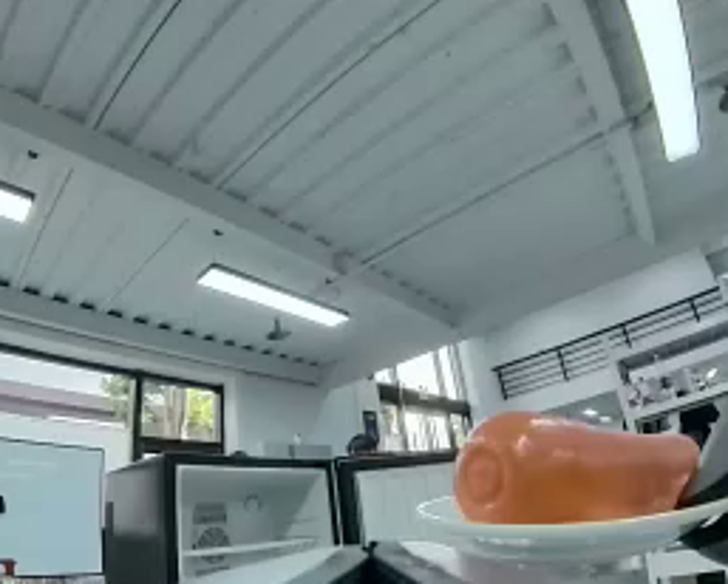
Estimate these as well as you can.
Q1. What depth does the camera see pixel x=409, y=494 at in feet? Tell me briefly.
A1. The estimated depth of pixel x=409, y=494 from the camera is 3.1 feet.

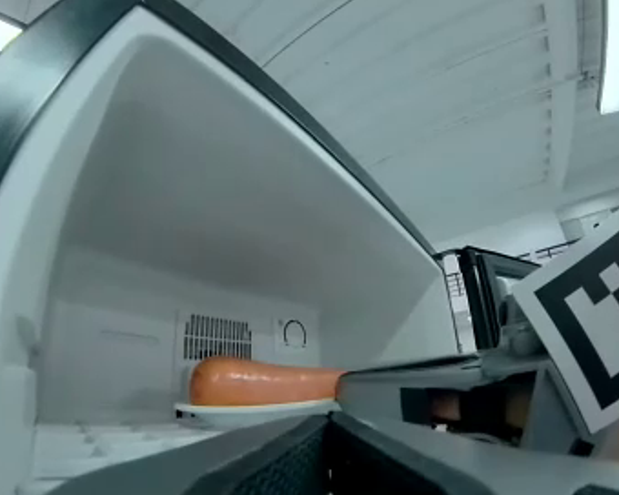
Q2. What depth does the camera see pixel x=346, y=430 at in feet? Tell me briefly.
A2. The estimated depth of pixel x=346, y=430 from the camera is 0.3 feet.

